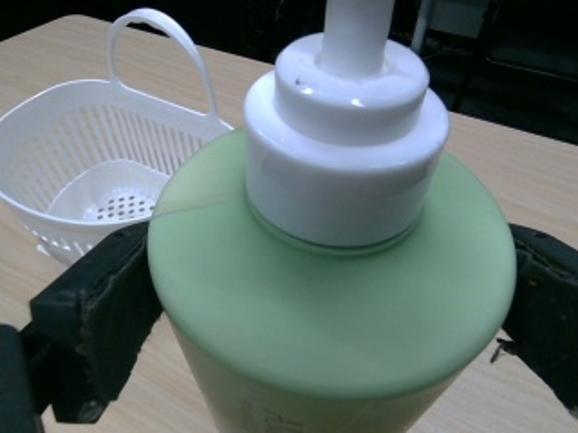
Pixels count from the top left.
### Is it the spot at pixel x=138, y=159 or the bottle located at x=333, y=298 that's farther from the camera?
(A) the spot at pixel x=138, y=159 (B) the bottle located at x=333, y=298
A

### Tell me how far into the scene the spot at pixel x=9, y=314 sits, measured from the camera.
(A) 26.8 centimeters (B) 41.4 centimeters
A

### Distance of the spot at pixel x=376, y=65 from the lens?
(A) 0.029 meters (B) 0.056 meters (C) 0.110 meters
B

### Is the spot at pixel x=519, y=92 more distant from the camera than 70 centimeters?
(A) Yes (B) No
A

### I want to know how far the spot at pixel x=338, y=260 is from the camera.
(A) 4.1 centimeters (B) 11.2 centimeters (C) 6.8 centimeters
C

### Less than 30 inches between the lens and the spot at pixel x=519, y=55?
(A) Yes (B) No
B

